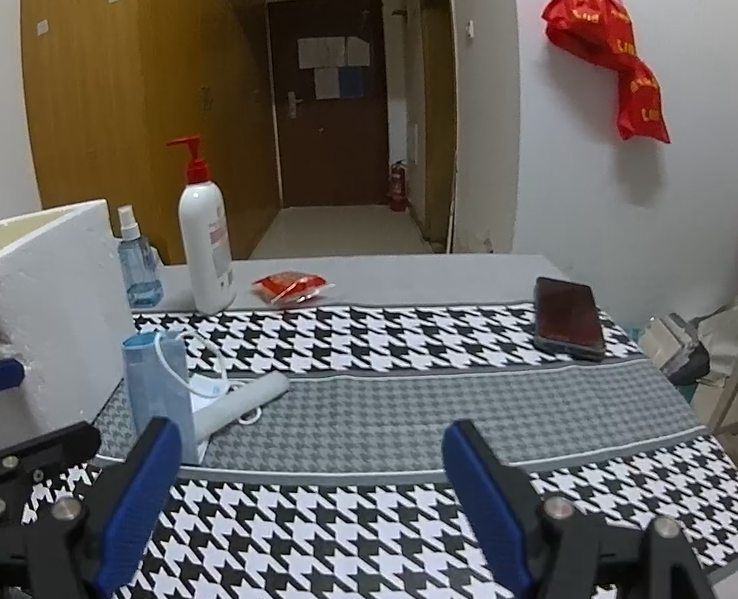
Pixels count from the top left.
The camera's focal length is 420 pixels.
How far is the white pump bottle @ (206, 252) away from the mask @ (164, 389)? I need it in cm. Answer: 21.7
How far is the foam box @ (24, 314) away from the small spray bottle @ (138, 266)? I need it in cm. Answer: 27.0
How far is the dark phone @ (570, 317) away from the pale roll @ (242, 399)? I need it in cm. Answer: 34.1
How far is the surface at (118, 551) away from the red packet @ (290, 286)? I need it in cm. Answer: 40.5
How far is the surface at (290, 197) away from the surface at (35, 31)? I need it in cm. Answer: 297.1
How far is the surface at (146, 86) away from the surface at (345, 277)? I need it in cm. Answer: 124.4
